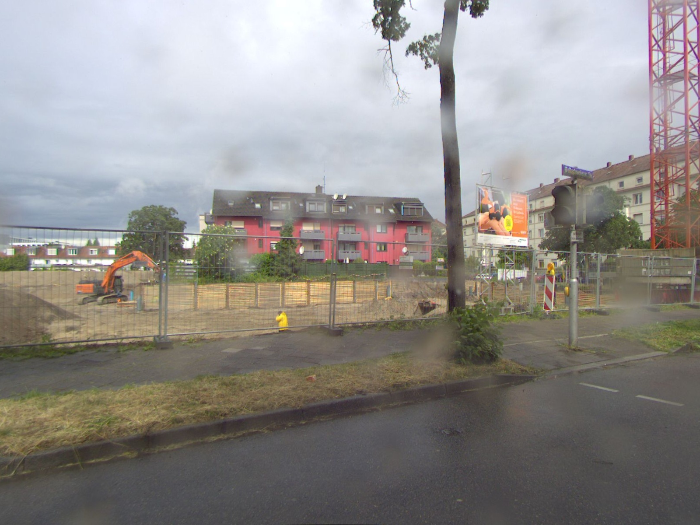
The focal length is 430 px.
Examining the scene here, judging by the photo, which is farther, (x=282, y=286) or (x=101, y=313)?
(x=282, y=286)

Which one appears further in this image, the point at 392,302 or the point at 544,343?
the point at 392,302

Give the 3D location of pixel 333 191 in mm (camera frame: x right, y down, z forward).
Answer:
(-2807, -11046, 70131)

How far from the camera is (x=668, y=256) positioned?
2563 cm

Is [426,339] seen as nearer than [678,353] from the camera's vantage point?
Yes

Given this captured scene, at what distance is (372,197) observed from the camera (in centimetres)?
7237

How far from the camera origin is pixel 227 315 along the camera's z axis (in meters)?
32.6

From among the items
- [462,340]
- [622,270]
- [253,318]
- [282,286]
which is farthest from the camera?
[282,286]

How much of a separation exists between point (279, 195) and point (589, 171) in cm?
5685

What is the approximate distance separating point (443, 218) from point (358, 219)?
60.3 meters

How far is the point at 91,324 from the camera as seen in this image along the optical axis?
27.7 meters

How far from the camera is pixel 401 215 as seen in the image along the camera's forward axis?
68070 mm

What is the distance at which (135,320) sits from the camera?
29805mm

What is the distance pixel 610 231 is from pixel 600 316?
34.9m

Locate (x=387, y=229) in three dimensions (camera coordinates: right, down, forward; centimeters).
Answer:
(576, -500, 6709)

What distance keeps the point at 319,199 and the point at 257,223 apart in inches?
392

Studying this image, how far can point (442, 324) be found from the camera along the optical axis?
22.9 ft

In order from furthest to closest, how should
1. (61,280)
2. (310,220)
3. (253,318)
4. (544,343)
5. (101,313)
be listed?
1. (61,280)
2. (310,220)
3. (101,313)
4. (253,318)
5. (544,343)

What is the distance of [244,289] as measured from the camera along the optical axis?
4358 cm

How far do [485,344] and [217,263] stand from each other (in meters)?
40.1

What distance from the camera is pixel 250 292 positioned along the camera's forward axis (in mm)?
43836

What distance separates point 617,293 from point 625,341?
22.5 meters

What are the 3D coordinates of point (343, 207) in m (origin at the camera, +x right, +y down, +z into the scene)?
(-1.12, -8.23, 66.66)
